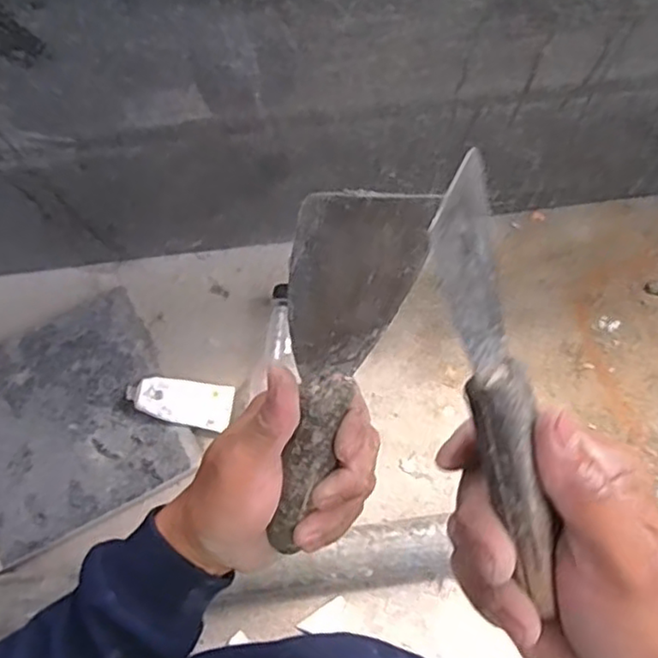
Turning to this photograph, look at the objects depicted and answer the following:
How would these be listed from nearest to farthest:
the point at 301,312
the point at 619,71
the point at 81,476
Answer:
the point at 301,312 → the point at 619,71 → the point at 81,476

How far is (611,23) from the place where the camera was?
1.456 ft

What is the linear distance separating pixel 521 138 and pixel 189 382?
38.5 centimetres

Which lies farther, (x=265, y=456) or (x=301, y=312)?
(x=265, y=456)

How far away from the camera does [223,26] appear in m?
0.40

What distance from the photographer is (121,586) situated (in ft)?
1.12

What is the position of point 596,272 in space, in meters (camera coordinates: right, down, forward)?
(0.282, -0.059, 0.706)

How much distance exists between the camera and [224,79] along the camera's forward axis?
44.7cm

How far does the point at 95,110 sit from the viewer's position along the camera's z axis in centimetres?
46.3

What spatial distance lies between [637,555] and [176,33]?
365mm

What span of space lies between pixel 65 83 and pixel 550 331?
49.7cm

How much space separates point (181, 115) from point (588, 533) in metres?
0.39

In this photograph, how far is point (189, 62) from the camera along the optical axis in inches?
16.89

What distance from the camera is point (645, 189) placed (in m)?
0.71

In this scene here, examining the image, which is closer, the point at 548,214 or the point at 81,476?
the point at 81,476

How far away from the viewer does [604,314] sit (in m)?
0.69

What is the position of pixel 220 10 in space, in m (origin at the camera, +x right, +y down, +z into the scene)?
(-0.062, -0.182, 0.390)

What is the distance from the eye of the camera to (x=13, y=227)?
61.5 centimetres

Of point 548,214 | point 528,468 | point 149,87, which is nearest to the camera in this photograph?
point 528,468

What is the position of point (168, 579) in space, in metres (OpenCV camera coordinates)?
(-0.084, 0.131, 0.347)

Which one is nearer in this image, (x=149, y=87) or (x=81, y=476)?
(x=149, y=87)

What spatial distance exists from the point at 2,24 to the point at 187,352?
0.37 meters

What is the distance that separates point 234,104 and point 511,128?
0.23 meters
